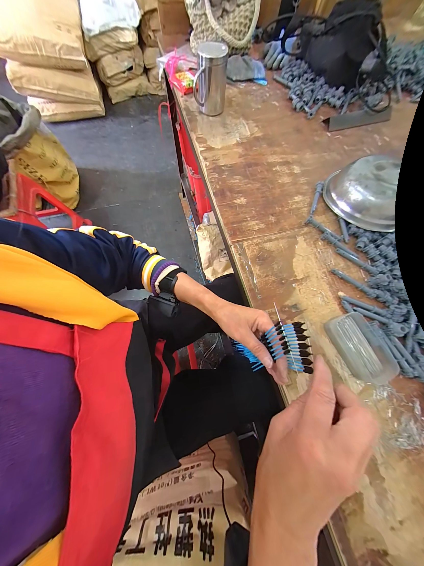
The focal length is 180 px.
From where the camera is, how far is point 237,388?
42.8cm

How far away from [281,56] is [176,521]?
149.7 centimetres

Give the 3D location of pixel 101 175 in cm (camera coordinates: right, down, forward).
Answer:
(-97.2, -94.9, 157.1)

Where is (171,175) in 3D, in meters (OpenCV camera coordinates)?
(-0.346, -0.927, 1.531)

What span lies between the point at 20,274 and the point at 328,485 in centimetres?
30.6

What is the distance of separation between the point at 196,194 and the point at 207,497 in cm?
126.5

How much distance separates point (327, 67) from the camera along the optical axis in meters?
0.576

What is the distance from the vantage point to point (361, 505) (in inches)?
11.03

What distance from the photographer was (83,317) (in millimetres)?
192

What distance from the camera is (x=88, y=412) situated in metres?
0.172

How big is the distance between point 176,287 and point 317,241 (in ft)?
1.144

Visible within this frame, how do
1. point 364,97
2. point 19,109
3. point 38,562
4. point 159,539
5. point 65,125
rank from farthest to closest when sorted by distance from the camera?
point 65,125 → point 19,109 → point 364,97 → point 159,539 → point 38,562

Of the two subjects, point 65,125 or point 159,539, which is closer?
point 159,539

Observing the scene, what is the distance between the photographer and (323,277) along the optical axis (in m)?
0.398

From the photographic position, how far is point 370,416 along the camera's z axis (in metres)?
0.146

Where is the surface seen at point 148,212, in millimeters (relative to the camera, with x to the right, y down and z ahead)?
(-503, -551, 1400)

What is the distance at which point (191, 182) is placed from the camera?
0.997 meters

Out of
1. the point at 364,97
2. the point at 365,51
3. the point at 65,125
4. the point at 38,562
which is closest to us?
the point at 38,562

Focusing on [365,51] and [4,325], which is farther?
[365,51]

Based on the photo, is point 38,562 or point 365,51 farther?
point 365,51

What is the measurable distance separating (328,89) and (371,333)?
77.9 centimetres

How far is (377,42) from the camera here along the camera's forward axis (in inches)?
20.74

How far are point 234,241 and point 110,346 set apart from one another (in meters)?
0.315
